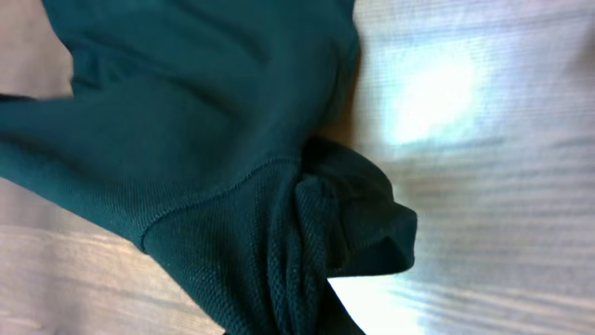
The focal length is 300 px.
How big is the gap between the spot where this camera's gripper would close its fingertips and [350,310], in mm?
225

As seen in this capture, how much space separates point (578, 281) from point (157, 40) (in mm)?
453

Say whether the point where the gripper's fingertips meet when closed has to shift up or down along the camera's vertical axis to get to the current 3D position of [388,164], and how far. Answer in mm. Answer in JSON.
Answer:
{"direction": "up", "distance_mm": 37}

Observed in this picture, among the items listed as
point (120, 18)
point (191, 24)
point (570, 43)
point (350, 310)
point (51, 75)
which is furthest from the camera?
point (51, 75)

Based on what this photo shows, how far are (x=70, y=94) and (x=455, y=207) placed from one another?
20.30 inches

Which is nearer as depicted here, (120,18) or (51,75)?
(120,18)

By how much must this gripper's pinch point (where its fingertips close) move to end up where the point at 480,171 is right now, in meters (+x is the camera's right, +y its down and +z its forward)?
(0.147, -0.030, 0.143)

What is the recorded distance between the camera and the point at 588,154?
0.211m

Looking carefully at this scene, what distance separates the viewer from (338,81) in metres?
0.266

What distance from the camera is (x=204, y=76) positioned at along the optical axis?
31.7 centimetres

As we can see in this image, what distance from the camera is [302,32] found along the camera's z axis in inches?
10.69

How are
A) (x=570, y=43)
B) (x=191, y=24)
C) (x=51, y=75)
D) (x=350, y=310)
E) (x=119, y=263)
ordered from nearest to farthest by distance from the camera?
(x=570, y=43)
(x=350, y=310)
(x=191, y=24)
(x=119, y=263)
(x=51, y=75)

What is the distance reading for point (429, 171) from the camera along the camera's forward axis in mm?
252

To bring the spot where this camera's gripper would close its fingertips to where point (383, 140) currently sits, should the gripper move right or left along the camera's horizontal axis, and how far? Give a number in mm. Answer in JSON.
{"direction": "right", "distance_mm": 78}

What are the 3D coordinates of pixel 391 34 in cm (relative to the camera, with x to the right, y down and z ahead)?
(8.3, -11.2, 25.7)

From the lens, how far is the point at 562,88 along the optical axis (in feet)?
0.701

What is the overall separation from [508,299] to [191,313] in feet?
1.092

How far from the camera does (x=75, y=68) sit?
41.2 centimetres

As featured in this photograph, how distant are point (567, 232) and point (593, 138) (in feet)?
0.226

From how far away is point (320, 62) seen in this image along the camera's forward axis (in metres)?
0.256

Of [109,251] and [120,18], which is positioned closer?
[120,18]

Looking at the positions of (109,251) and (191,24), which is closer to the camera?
(191,24)

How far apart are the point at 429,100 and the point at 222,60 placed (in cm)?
20.4

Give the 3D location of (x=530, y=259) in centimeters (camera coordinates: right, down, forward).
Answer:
(18.0, 7.1, 22.8)

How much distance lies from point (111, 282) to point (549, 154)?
0.524 m

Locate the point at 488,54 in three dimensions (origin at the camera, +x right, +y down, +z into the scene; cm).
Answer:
(14.9, -8.6, 23.0)

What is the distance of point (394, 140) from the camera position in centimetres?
26.2
